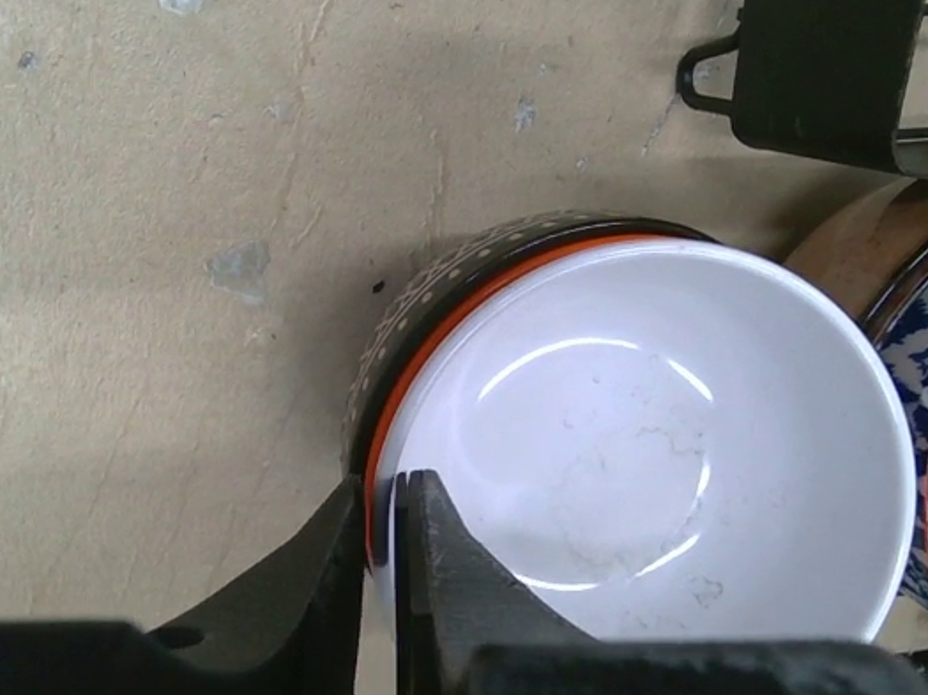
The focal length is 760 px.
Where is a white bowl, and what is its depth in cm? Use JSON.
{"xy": [649, 414], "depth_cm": 17.6}
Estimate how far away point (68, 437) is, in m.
0.200
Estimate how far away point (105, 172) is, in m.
0.178
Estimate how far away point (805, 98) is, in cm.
16.5
